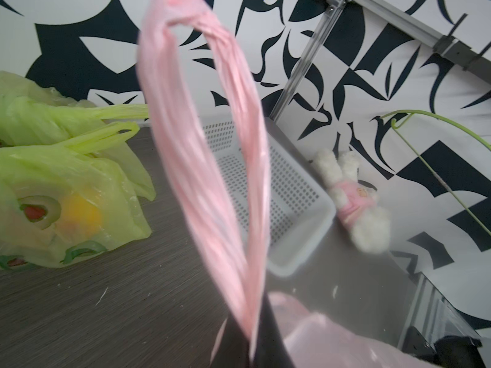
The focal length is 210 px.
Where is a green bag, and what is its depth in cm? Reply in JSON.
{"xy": [43, 205], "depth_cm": 22.1}
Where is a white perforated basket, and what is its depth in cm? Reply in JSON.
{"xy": [301, 205], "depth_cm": 53.4}
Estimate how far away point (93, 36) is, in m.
0.383
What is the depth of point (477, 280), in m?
0.556
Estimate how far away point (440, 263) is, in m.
0.606
